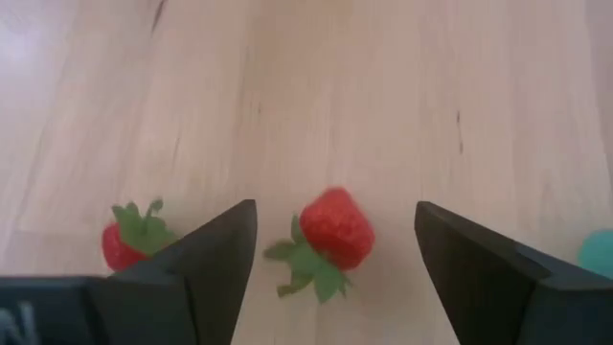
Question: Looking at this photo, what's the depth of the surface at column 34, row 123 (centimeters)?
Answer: 15.0

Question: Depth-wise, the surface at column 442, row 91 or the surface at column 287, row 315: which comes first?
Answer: surface at column 287, row 315

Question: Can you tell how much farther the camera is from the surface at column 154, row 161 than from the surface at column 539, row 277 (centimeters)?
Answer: 8.9

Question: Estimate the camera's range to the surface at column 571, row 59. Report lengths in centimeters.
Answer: 16.9

